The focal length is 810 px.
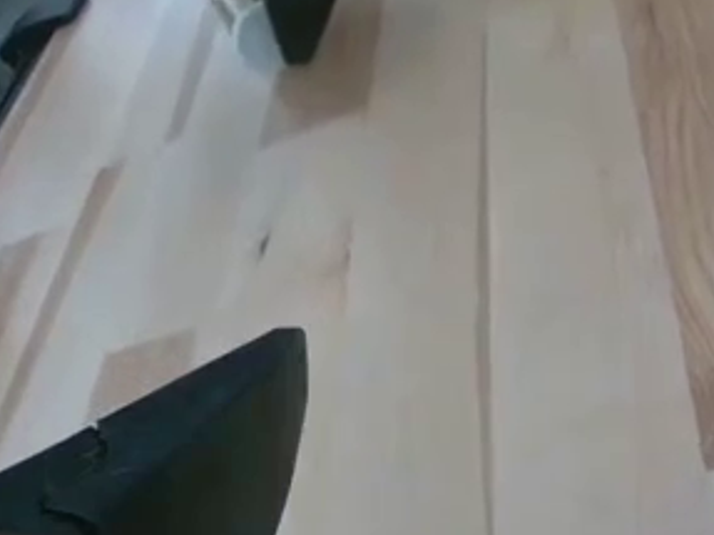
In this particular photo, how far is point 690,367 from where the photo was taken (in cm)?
16.0

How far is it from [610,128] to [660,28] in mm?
39

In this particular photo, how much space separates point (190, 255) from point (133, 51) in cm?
17.7

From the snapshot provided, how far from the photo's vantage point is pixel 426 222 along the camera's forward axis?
0.745 ft

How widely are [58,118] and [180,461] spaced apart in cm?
37.2

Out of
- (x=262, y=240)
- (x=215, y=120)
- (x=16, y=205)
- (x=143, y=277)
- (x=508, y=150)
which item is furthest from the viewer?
(x=16, y=205)

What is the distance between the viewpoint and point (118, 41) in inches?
16.97

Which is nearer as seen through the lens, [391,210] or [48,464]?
[48,464]

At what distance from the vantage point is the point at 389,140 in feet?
0.847

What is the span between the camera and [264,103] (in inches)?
12.43

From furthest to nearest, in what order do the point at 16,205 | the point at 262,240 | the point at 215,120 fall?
the point at 16,205, the point at 215,120, the point at 262,240

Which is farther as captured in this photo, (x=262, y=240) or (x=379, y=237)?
(x=262, y=240)

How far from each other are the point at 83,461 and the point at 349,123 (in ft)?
0.708

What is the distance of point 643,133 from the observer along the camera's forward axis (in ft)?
0.661

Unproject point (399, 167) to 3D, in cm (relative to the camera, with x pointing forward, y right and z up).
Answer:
(24.8, 1.4, 3.1)

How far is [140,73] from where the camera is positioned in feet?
1.287

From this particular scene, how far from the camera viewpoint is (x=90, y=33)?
460 millimetres

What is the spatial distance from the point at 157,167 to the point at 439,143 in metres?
0.132

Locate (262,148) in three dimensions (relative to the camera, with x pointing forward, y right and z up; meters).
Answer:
(0.296, -0.033, 0.043)

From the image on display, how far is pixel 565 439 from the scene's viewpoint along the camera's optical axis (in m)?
0.167

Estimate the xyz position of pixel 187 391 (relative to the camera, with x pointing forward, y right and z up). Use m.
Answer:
(0.087, -0.017, -0.013)

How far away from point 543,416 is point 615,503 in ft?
0.083

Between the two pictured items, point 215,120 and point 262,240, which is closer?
point 262,240
